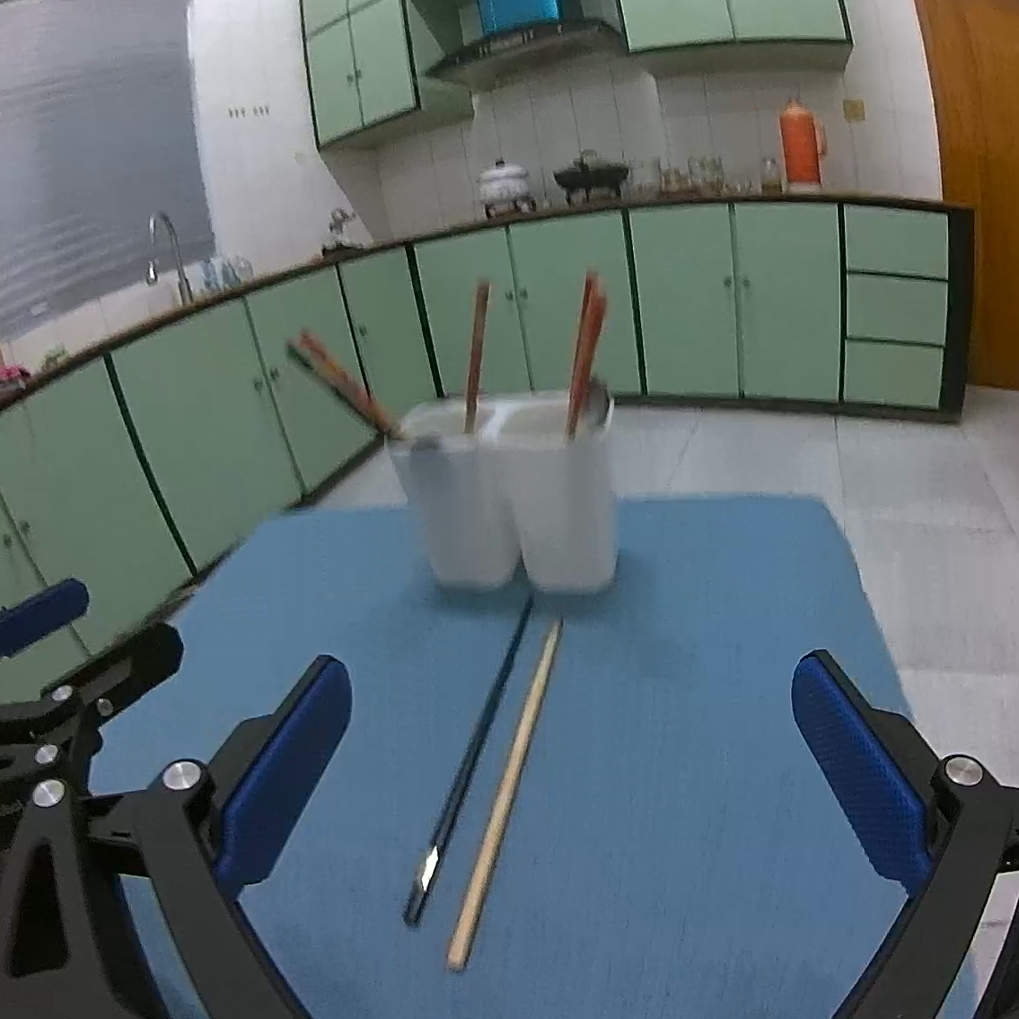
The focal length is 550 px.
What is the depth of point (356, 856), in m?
0.219
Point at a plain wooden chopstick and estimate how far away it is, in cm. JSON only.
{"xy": [463, 935], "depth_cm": 17.8}
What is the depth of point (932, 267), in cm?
137.4
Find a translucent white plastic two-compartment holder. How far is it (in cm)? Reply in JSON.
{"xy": [504, 493], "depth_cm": 36.0}
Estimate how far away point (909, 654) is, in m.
0.857
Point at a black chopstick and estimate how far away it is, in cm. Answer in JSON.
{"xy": [428, 866], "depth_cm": 21.3}
